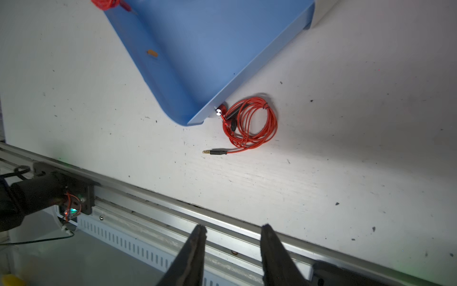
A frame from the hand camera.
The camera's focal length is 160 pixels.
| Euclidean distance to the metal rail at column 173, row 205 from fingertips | 19.9 cm |
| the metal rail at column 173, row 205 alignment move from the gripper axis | 9.5 cm left and 11.8 cm down |
